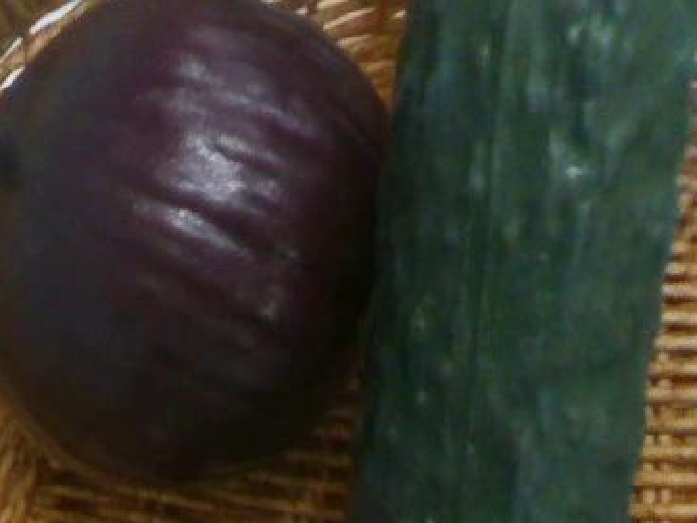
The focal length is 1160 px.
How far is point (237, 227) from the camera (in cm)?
16.2
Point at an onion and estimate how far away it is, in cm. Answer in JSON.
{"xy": [169, 179], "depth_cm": 16.1}
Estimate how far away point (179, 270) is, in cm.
16.2
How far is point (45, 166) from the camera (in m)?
0.167
